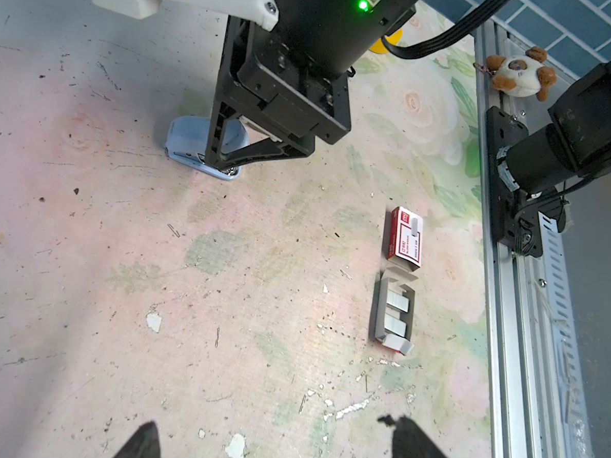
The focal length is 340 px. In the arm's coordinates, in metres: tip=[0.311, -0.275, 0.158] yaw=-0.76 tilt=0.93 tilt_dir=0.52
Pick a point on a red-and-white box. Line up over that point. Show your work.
Red-and-white box: pixel (406, 221)
Going straight down, the gripper lands at: (187, 414)
Gap right in the image ≈ 0.191 m
Gap up in the image ≈ 0.153 m
Image right, in the arm's axes = (cos(yaw), sin(yaw)) = (cos(-0.76), sin(-0.76)) = (0.725, -0.689)
Image up, in the arm's axes = (-sin(yaw), cos(yaw)) = (0.689, 0.725)
Move = gap right × image right + gap up × image up = 0.191 × (0.725, -0.689) + 0.153 × (0.689, 0.725) = (0.244, -0.021) m
Goal = tip + move = (0.311, -0.275) + (0.244, -0.021) = (0.555, -0.296) m
Length of the move = √(0.244² + (-0.021)²) = 0.245 m
Lined up before moving (within 0.02 m)? 0.245 ≥ 0.02, so no
